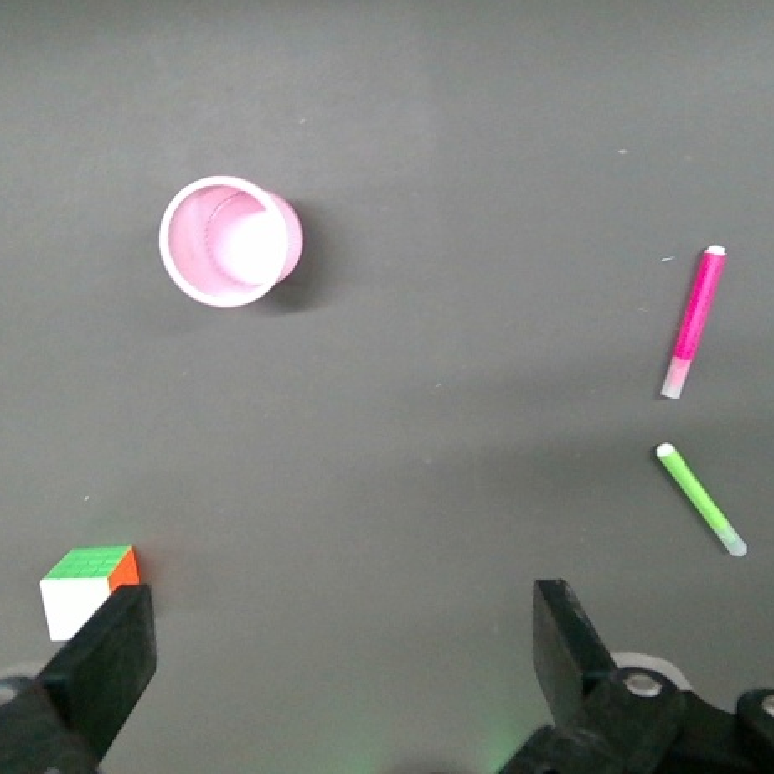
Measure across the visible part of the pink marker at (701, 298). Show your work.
Actual span ≈ 13.6 cm
Endpoints: (670, 398), (718, 244)
Span in the image = √((718 - 670)² + (398 - 244)²) = 161 px
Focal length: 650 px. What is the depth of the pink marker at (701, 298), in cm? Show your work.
Distance from the camera = focal length · actual span / span in the image = 650 · 13.6 / 161 = 54.9 cm
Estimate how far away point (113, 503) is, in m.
0.609
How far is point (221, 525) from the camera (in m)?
0.612
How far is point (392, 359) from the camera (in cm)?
57.2
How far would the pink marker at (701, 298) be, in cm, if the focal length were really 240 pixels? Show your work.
Distance from the camera = focal length · actual span / span in the image = 240 · 13.6 / 161 = 20.3 cm
